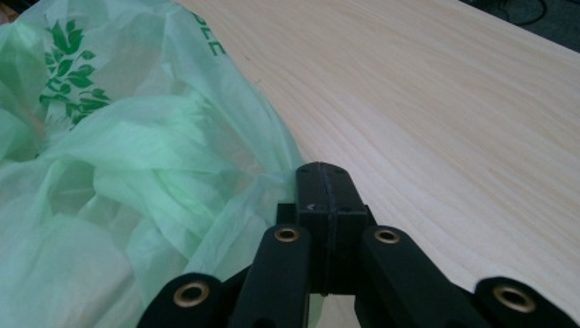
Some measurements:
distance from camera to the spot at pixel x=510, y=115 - 0.27 meters
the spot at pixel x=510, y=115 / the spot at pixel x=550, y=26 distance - 1.46 meters
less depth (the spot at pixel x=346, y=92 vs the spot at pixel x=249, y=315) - The spot at pixel x=249, y=315
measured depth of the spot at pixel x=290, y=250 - 0.07 meters
